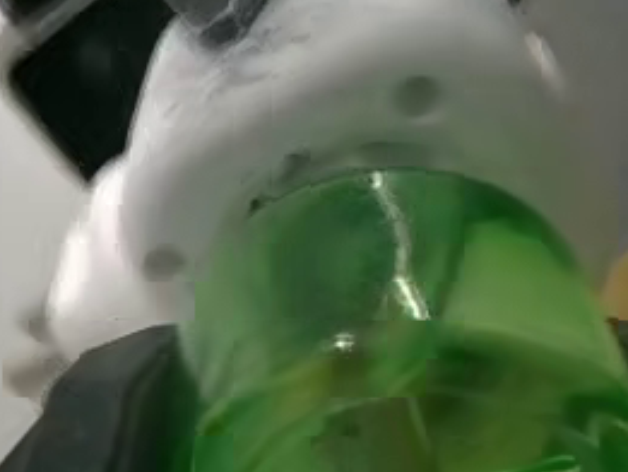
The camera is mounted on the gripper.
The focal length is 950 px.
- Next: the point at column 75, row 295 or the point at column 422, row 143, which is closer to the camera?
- The point at column 422, row 143
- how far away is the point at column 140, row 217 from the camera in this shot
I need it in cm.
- 10.2 cm
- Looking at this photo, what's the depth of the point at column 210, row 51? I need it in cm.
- 10.9 cm
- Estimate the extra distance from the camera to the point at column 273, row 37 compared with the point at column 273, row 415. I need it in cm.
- 2.4 cm
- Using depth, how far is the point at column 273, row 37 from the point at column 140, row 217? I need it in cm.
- 2.4 cm
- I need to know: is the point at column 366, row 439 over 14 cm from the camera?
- No
